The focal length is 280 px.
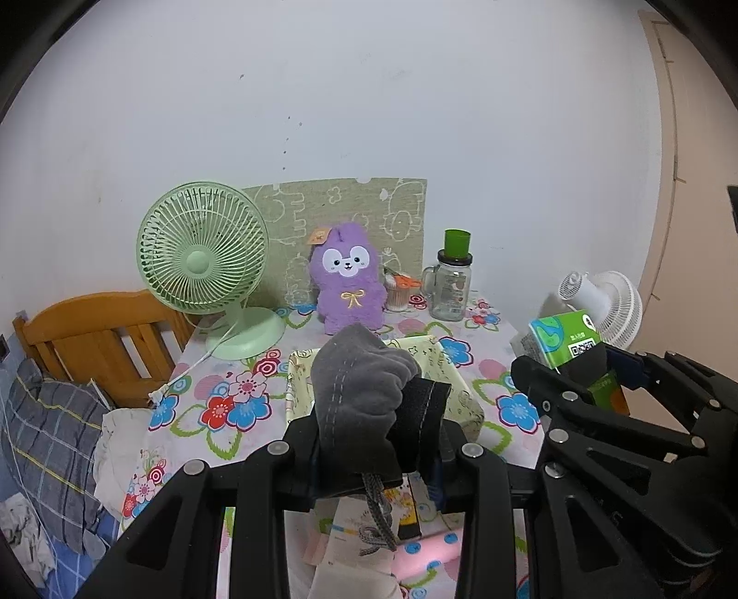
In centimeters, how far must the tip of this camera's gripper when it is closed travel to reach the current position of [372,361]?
4.1

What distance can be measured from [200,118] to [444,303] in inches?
26.05

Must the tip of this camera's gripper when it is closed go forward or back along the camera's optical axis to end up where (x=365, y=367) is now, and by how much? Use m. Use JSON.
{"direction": "back", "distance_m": 0.037}

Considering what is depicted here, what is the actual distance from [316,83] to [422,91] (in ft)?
0.73

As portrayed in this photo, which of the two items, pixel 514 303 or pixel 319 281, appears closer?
pixel 319 281

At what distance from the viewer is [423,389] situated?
9.4cm

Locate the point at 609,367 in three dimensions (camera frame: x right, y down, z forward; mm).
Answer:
(134, 25, 117)

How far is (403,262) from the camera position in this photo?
0.66 m

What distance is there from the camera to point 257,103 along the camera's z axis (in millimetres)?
408

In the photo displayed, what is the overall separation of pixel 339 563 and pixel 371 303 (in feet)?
1.46

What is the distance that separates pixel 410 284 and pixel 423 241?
0.14m

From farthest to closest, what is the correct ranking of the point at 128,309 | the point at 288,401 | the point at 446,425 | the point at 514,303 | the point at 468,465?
1. the point at 514,303
2. the point at 128,309
3. the point at 288,401
4. the point at 446,425
5. the point at 468,465

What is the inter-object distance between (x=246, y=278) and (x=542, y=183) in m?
0.75

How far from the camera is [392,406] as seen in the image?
0.282 feet

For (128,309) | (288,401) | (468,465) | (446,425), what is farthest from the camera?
(128,309)

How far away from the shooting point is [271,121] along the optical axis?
0.44 meters

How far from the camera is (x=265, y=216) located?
21.47 inches

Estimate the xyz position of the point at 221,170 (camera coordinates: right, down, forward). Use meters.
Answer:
(-0.314, -0.316, 0.468)

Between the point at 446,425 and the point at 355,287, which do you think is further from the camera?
the point at 355,287

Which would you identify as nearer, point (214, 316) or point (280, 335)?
point (280, 335)

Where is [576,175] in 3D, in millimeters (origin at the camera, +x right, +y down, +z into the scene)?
(610, -437, 595)

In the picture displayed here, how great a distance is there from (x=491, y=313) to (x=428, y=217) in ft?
0.87

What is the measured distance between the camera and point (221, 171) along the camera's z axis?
0.47 m

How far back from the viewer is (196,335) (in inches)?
21.86

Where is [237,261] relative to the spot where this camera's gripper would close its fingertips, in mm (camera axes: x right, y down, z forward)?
(-195, -124, 244)

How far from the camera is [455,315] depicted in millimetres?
588

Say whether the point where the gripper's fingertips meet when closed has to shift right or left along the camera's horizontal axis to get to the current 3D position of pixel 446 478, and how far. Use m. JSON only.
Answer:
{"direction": "right", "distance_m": 0.021}
